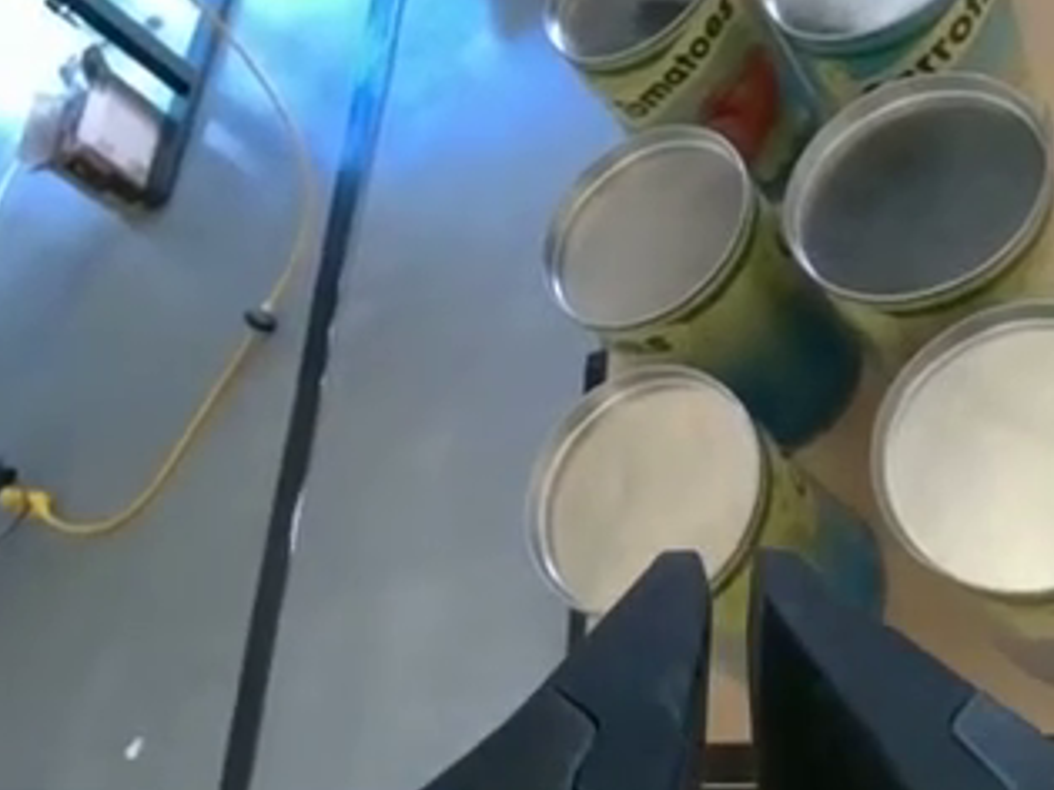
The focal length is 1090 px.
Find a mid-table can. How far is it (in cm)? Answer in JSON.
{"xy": [928, 235], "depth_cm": 26.7}
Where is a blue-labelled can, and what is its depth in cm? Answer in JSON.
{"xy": [660, 477], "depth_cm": 27.5}
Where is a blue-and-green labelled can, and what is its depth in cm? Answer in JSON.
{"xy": [674, 279], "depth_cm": 30.3}
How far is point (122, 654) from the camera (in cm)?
203.8
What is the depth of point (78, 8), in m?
2.59
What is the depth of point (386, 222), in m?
2.21
